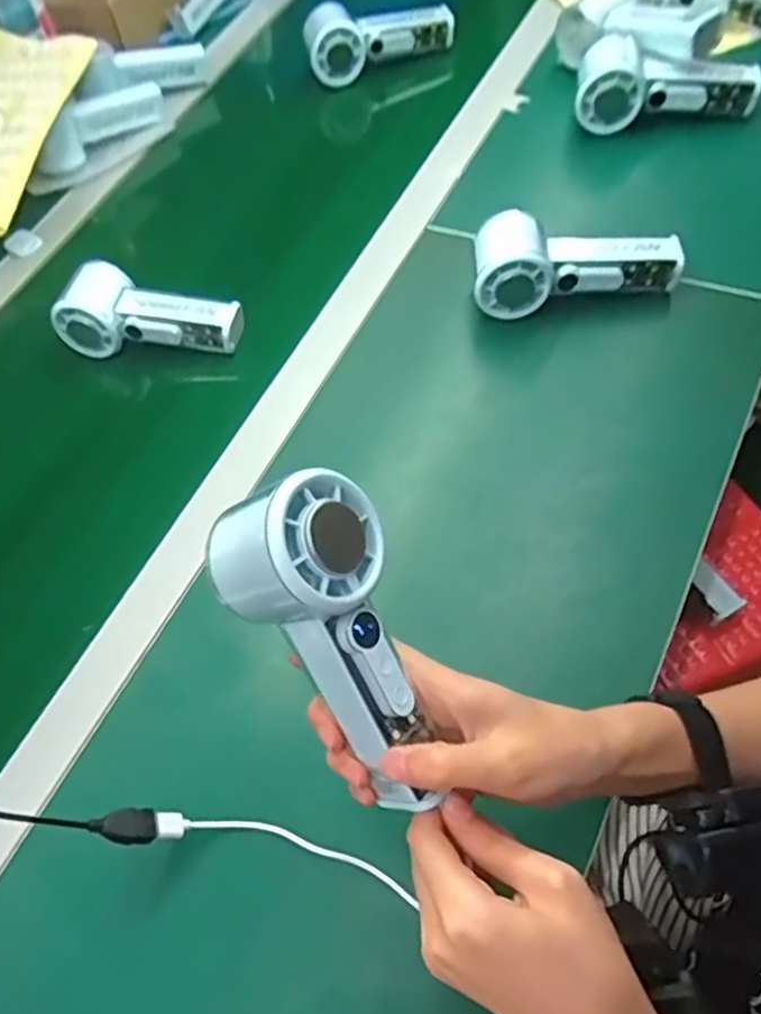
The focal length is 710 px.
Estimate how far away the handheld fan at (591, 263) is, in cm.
53.8
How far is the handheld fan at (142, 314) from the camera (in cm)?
59.1
